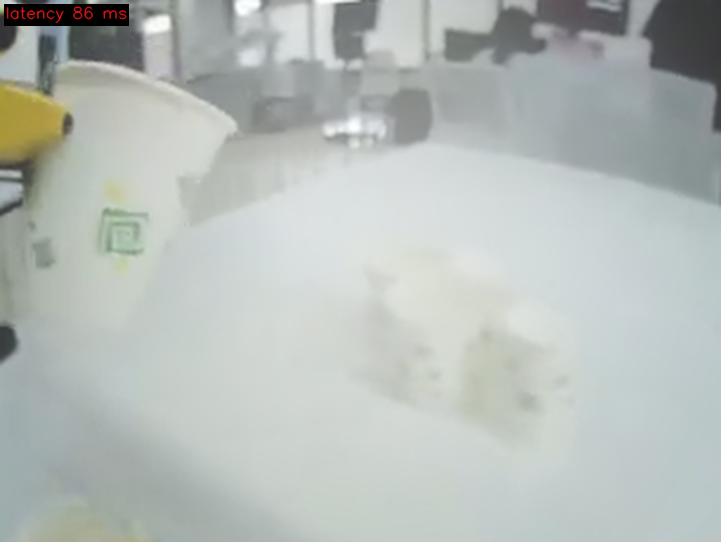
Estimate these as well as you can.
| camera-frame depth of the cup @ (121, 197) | 14.3 centimeters |
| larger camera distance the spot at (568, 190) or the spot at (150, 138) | The spot at (568, 190) |
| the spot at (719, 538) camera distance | 22.3 centimeters |
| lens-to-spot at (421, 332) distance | 32.9 centimeters |
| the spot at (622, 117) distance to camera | 96.6 centimeters |
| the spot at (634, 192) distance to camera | 88.8 centimeters |
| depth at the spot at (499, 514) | 26.9 centimeters |
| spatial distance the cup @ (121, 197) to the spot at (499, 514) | 26.3 centimeters |
